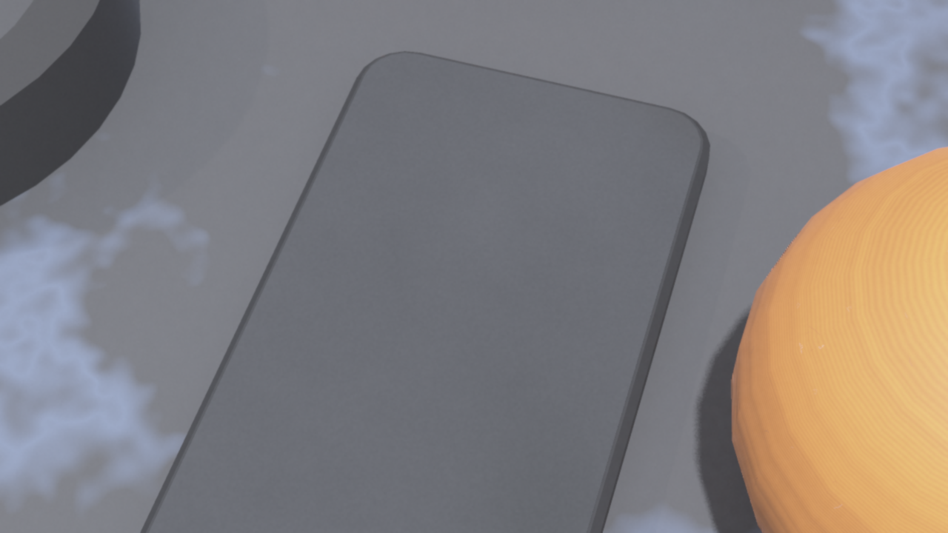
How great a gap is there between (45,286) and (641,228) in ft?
0.364

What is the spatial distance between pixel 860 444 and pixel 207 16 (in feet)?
0.595

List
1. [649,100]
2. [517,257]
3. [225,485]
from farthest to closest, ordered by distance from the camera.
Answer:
[649,100] > [517,257] > [225,485]

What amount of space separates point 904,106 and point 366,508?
13.7 centimetres

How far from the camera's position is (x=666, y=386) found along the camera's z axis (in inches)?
10.38

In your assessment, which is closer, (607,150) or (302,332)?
(302,332)

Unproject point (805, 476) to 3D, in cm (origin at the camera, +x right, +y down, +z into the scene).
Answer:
(4.4, 2.8, 19.9)

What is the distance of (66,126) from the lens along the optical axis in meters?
0.290

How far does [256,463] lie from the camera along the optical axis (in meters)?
0.248

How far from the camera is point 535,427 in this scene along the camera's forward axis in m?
0.250

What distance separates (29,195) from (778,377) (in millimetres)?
157

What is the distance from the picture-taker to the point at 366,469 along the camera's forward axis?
24.7cm

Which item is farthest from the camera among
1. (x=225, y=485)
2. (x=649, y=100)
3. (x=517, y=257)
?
(x=649, y=100)

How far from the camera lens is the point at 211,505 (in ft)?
0.799

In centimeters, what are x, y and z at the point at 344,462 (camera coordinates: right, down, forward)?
(-2.1, 3.2, 24.7)

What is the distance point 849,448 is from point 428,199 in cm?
10.9

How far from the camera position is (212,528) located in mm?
241

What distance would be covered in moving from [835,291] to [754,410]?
21 millimetres

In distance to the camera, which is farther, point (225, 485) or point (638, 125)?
point (638, 125)

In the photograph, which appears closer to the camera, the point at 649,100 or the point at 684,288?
the point at 684,288

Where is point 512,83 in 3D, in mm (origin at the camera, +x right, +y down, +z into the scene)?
(7, -36, 293)

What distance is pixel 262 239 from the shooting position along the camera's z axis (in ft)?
0.931

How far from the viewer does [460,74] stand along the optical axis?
295 mm
